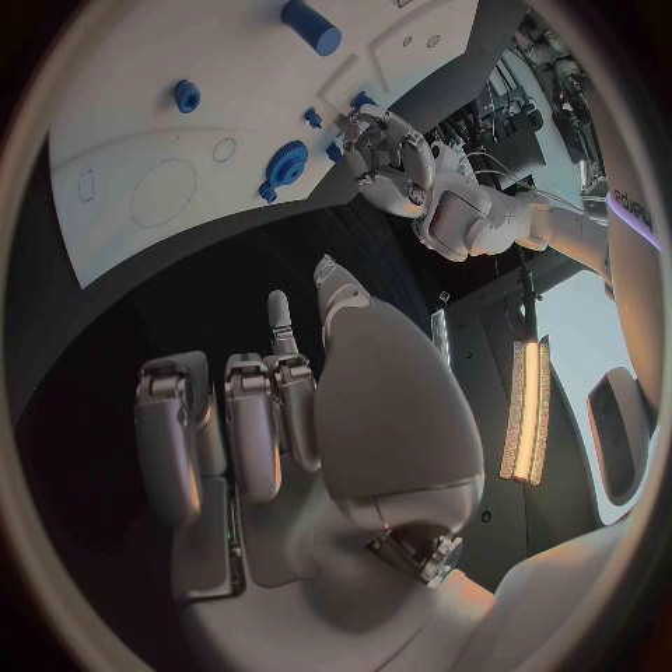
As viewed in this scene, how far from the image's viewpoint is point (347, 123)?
205mm

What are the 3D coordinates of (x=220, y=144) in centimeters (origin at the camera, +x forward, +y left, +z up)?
(11.6, 9.7, 13.4)

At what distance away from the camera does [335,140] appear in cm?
24.0

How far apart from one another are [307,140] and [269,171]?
6.4 cm

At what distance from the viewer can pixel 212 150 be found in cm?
11.4

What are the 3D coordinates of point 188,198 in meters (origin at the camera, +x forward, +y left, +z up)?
(0.135, 0.140, 0.108)

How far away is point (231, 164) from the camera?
0.483ft

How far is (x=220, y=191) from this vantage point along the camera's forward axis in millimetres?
167

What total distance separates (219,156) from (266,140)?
0.056 metres

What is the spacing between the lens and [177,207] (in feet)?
0.432

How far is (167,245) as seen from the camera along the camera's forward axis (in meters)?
0.167

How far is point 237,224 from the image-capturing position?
0.872 ft

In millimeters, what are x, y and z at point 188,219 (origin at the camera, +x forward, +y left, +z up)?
(158, 157, 103)

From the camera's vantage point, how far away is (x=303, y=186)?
31.3 centimetres
